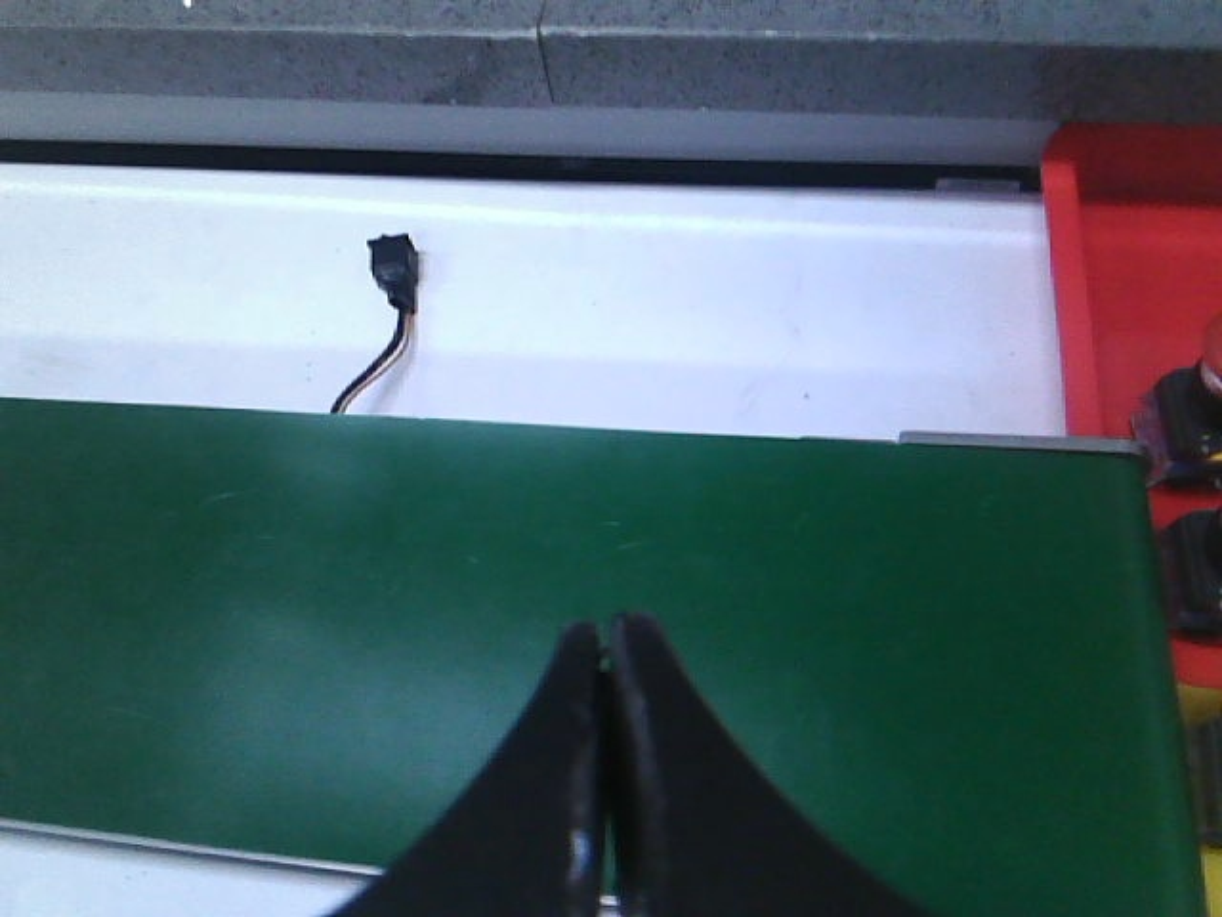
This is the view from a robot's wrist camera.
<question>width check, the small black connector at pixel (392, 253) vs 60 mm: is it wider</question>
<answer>No</answer>
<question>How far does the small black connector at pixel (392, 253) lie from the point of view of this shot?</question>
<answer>Approximately 45.2 cm.</answer>
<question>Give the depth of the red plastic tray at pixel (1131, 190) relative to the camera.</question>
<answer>Estimated at 42.6 cm.</answer>
